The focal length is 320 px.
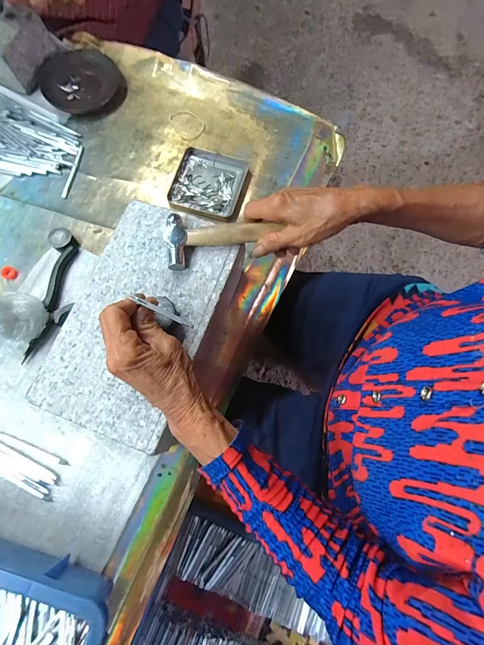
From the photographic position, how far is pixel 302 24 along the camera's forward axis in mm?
1362

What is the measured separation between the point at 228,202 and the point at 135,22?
50.6 centimetres

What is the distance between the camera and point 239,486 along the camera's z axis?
0.266 m

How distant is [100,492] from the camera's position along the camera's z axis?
36.2 cm

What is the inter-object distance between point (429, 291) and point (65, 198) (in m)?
0.530

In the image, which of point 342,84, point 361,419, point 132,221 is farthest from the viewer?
point 342,84

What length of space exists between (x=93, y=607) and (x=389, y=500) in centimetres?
25.8

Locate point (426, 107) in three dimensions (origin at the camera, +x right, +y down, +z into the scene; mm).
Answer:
(671, -782, 1183)

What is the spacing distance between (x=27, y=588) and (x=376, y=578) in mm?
280

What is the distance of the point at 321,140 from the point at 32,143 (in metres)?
0.438

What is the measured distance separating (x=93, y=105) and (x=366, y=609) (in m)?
0.703

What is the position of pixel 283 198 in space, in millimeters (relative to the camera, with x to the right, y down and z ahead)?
(40, -120, 312)

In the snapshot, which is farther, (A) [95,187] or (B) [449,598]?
(A) [95,187]

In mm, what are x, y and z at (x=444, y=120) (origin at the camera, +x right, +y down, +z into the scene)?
(730, -730, 1171)

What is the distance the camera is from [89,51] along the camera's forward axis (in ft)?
1.752

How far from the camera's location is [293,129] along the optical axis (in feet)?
1.635

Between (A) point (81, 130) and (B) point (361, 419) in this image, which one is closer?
(B) point (361, 419)

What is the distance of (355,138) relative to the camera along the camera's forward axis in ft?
3.784

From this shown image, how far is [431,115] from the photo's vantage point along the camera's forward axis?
1176 millimetres

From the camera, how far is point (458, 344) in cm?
24.4

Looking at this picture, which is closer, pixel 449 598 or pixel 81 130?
pixel 449 598

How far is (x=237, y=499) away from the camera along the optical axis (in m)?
0.265

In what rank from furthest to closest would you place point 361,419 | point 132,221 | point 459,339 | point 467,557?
point 132,221
point 361,419
point 459,339
point 467,557
